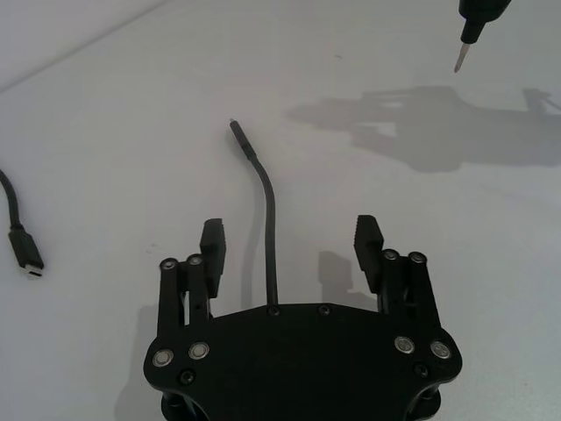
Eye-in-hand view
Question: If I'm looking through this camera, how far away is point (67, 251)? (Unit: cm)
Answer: Depth: 21.2 centimeters.

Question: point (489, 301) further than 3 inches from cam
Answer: Yes

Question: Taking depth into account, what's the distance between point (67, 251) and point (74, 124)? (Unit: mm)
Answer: Roughly 135 millimeters in a straight line.

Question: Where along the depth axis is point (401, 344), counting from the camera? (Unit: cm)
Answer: Maybe 9.9 centimeters.

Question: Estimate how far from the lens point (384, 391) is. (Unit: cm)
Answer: 8.7 centimeters from the camera.

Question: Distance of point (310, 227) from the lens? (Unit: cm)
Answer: Maybe 20.2 centimeters.

